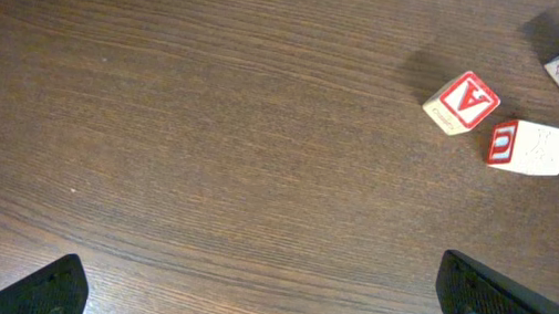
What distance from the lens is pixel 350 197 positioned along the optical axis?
27.2 cm

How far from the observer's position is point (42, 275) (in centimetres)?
7.6

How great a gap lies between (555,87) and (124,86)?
0.33 m

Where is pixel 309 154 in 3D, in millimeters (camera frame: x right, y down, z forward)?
(22, -2, 274)

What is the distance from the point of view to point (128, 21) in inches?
11.20

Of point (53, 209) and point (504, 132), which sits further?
point (53, 209)

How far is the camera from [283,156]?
275mm

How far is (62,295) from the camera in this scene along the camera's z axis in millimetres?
83

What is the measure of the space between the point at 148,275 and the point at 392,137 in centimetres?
21.3

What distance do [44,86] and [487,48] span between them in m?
0.35

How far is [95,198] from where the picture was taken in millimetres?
278

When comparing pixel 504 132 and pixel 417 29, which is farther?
pixel 417 29

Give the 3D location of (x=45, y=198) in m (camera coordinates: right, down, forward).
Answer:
(-0.187, 0.033, 0.279)

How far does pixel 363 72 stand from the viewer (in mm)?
276

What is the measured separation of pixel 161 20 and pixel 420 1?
205mm

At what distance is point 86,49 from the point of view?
28.5cm

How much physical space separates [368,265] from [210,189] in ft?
0.43

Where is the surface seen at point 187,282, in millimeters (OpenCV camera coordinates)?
(-70, 95, 273)

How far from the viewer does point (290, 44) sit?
27.9 cm

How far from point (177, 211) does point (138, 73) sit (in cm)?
11.5
